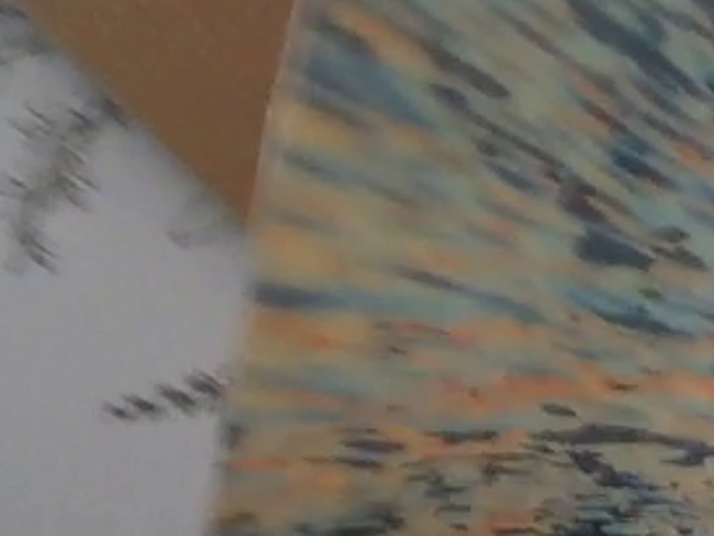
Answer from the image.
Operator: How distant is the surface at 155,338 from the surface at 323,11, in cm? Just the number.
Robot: 4
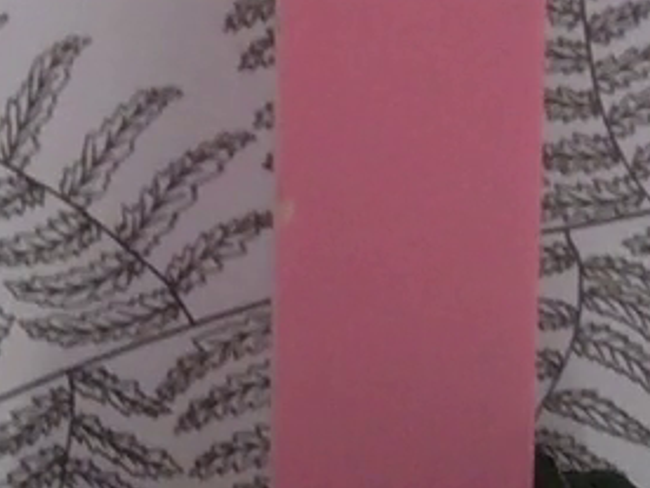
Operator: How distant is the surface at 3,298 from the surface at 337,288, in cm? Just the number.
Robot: 4
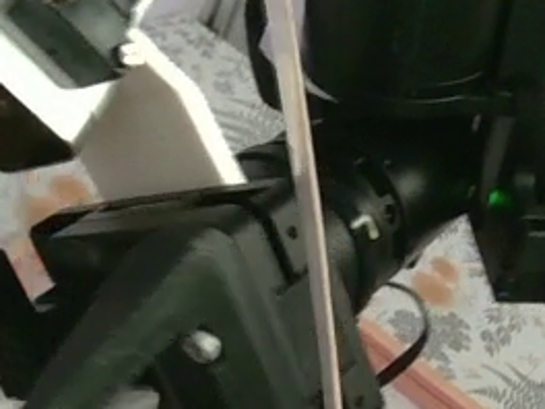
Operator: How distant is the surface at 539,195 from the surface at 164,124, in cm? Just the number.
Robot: 11
